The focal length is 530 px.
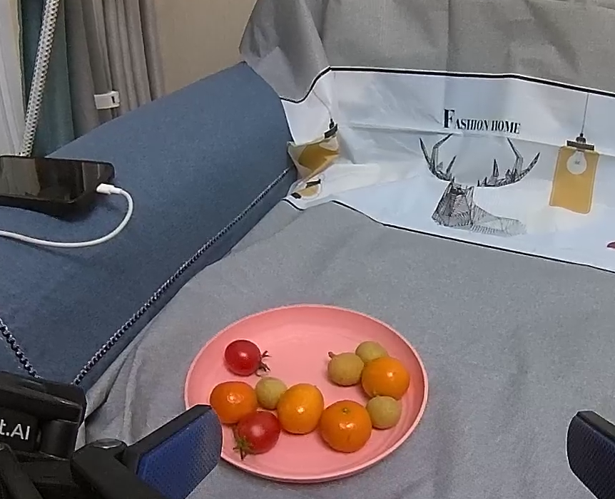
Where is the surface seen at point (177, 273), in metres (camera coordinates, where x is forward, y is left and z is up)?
(0.549, 0.137, -0.023)

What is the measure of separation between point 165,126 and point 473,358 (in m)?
0.426

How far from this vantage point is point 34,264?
0.389 m

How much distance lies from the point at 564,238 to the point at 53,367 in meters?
0.592

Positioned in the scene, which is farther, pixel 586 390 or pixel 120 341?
pixel 120 341

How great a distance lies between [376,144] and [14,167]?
52.7cm

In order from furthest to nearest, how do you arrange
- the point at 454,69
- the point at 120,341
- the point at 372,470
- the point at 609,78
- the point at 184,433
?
the point at 454,69, the point at 609,78, the point at 120,341, the point at 372,470, the point at 184,433

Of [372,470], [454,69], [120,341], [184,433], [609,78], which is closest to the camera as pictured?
[184,433]

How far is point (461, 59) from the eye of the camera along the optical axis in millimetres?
719

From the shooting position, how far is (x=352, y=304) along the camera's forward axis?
548 millimetres

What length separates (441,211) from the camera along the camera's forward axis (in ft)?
2.282

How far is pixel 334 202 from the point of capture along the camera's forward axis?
0.707m

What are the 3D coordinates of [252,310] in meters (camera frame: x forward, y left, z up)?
(0.529, 0.056, -0.060)

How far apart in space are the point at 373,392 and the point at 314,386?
0.048 m

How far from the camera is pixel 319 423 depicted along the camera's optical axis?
38.9 centimetres

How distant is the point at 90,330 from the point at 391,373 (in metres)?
0.257

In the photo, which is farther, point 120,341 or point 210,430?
point 120,341

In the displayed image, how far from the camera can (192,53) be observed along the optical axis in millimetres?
1134

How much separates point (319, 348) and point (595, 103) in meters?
0.519

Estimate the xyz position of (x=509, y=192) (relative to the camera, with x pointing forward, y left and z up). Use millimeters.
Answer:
(708, -280, 82)

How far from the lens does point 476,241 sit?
0.639 metres

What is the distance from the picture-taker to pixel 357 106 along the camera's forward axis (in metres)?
0.791

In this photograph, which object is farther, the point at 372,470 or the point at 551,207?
the point at 551,207
